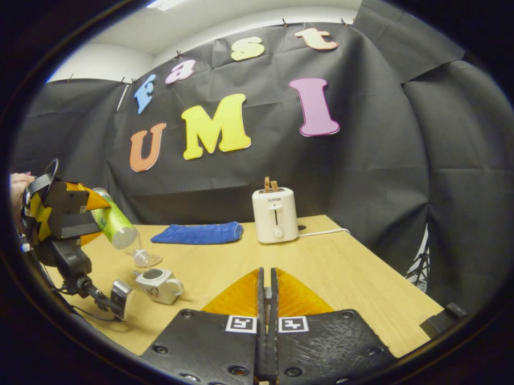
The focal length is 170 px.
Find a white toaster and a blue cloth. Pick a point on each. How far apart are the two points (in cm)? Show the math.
White toaster: at (274, 203), depth: about 49.0 cm
Blue cloth: at (216, 234), depth: about 59.3 cm
Offset across the image: about 24.7 cm
Depth offset = 59.3 - 49.0 = 10.3 cm
Distance = sqrt(offset across the image^2 + depth offset^2) = sqrt(24.7^2 + 10.3^2) = 26.8 cm
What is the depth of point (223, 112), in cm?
73.5
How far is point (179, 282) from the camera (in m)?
0.219
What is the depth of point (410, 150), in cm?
51.7
